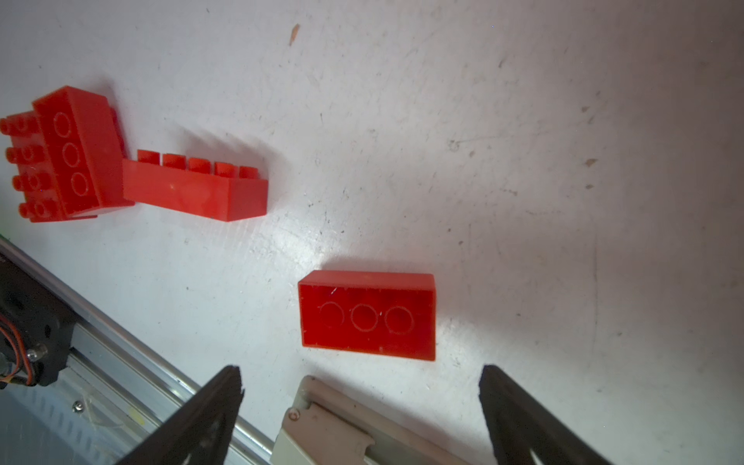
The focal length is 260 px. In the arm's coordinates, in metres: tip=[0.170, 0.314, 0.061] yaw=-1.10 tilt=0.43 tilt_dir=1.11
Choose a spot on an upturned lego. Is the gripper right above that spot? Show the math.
Upturned lego: at (367, 317)
Where the gripper would land: (371, 340)
Error right in the image ≈ -0.003 m
Error up in the image ≈ 0.010 m
Image right, in the arm's axes = (cos(yaw), sin(yaw)) = (cos(-1.10), sin(-1.10)) = (0.454, -0.891)
Image up, in the arm's axes = (-sin(yaw), cos(yaw)) = (0.891, 0.454)
Move = error right · image right + error up · image up = -0.003 · (0.454, -0.891) + 0.010 · (0.891, 0.454) = (0.008, 0.007) m
Goal = tip + move = (0.170, 0.314) + (0.008, 0.007) = (0.178, 0.321) m
Distance to move = √(0.008² + 0.007²) = 0.011 m
Lined up (within 0.02 m)? 0.011 < 0.02, so yes
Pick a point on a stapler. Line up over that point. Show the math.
Stapler: at (329, 434)
Where the gripper would land: (371, 340)
Error right in the image ≈ -0.023 m
Error up in the image ≈ -0.054 m
Image right, in the arm's axes = (cos(yaw), sin(yaw)) = (cos(-1.10), sin(-1.10)) = (0.454, -0.891)
Image up, in the arm's axes = (-sin(yaw), cos(yaw)) = (0.891, 0.454)
Move = error right · image right + error up · image up = -0.023 · (0.454, -0.891) + (-0.054) · (0.891, 0.454) = (-0.059, -0.004) m
Goal = tip + move = (0.170, 0.314) + (-0.059, -0.004) = (0.111, 0.310) m
Distance to move = √((-0.059)² + (-0.004)²) = 0.059 m
Lined up before moving (within 0.02 m)? 0.059 ≥ 0.02, so no
